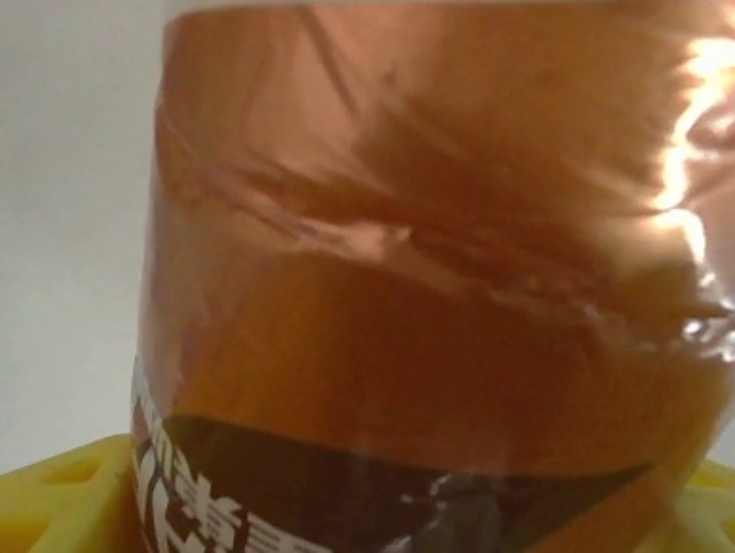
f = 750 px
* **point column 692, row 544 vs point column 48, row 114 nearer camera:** Point column 692, row 544
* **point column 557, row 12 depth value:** 2 in
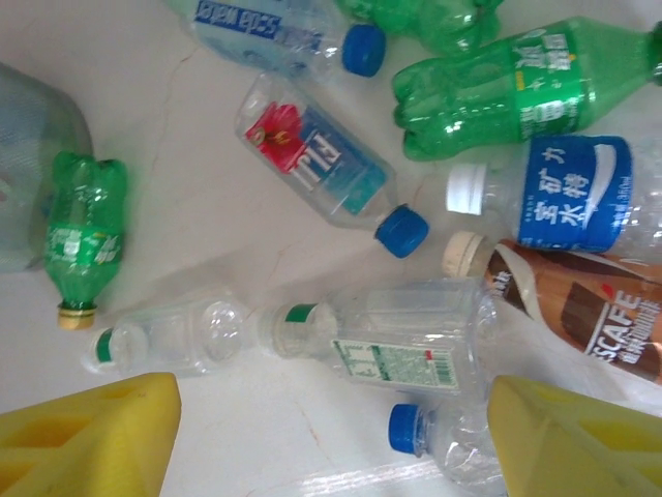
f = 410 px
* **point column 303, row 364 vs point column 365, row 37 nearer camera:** Point column 365, row 37
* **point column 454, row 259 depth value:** 10 in
